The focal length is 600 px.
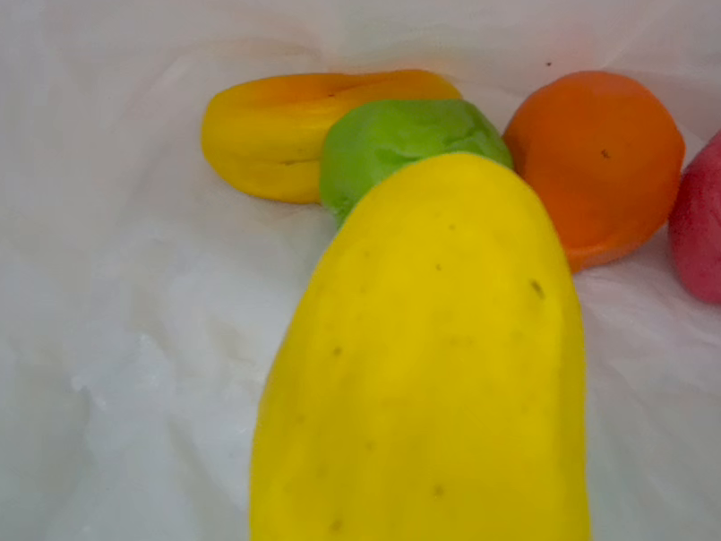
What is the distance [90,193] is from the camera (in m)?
0.301

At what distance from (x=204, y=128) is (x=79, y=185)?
2.89 inches

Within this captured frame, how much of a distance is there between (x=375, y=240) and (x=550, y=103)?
0.151m

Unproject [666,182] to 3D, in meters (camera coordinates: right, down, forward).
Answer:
(0.113, -0.030, 0.209)

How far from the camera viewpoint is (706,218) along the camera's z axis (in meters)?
0.207

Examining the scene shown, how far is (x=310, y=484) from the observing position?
0.252ft

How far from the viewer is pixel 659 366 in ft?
0.711

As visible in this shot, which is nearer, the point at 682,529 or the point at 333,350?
the point at 333,350

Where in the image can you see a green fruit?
[414,150]

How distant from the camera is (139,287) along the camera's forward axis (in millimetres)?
261

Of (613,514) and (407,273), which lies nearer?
(407,273)

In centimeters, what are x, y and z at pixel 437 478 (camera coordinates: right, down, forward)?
(0.9, 2.2, 7.0)

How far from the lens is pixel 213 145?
275 millimetres

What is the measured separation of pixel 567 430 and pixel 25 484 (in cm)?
19.5

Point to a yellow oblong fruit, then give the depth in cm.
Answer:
(423, 452), 7.2 cm

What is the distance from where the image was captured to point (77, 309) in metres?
0.257

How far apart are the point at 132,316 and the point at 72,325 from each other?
2.3cm

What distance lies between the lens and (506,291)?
8.4cm

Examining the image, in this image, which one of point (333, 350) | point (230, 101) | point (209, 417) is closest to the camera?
point (333, 350)
